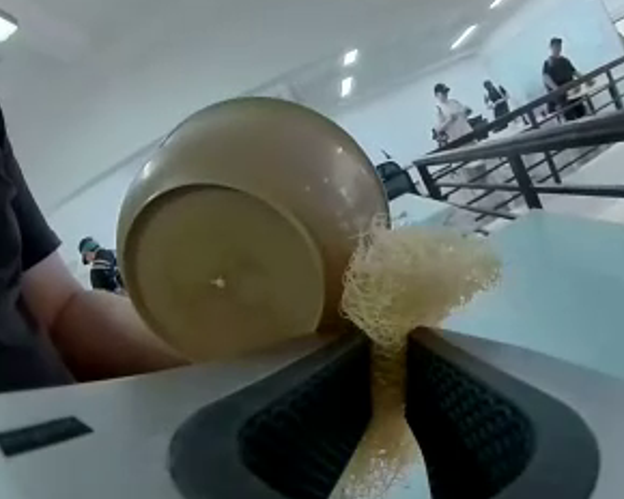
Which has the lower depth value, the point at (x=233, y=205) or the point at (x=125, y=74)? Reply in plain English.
The point at (x=233, y=205) sits closer.
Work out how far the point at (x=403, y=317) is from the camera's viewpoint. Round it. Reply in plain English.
About 10 cm from the camera.
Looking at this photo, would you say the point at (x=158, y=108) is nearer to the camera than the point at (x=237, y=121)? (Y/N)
N
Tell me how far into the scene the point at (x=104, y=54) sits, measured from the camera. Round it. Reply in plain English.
About 248 cm from the camera.
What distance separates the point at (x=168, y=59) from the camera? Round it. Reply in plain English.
It's roughly 252 cm from the lens.
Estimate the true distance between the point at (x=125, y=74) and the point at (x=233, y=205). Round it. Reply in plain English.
Somewhere around 333 cm.
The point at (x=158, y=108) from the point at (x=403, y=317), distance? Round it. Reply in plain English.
approx 316 cm
